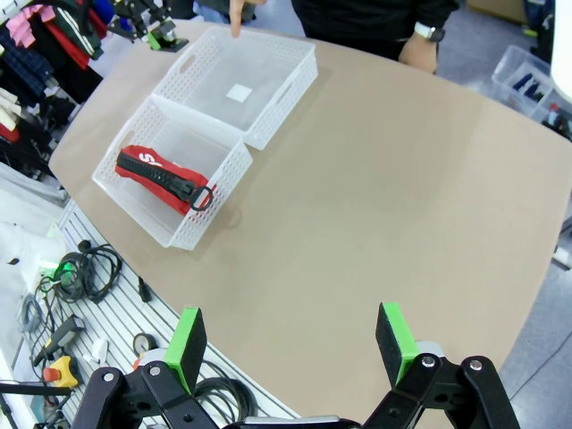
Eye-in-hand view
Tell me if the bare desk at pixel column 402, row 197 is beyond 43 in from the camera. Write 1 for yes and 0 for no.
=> 0
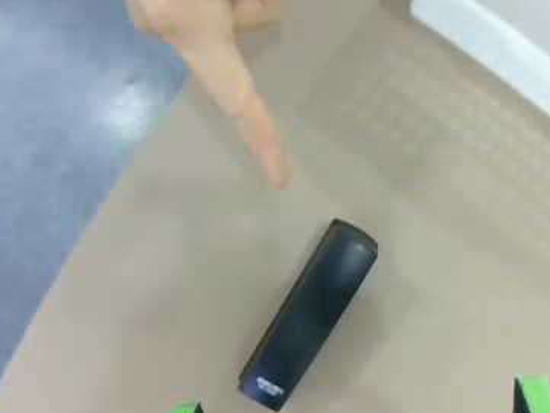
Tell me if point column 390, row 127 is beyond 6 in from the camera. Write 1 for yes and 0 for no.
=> 1
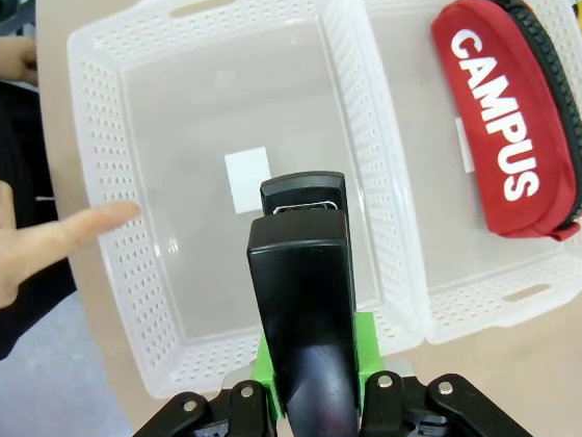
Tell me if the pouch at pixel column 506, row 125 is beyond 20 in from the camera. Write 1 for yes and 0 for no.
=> 0
